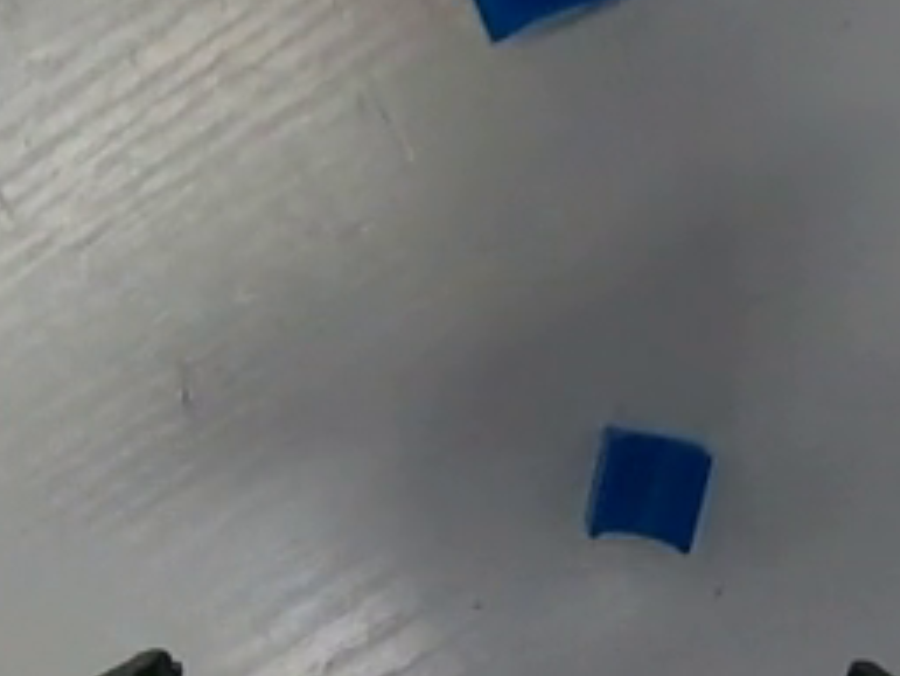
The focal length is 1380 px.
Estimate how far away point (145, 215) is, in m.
0.196
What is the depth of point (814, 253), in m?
0.205
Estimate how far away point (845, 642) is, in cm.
22.3
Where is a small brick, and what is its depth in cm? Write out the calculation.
Position in the image: (649, 492)
Opposite edges: (594, 480), (705, 498)
Size in pixels = √((705 − 594)² + (498 − 480)²) = 112 px
True size ≈ 1.7 cm
Depth = focal length × true size ÷ size in pixels = 1380 × 1.7 ÷ 112 = 20.9 cm
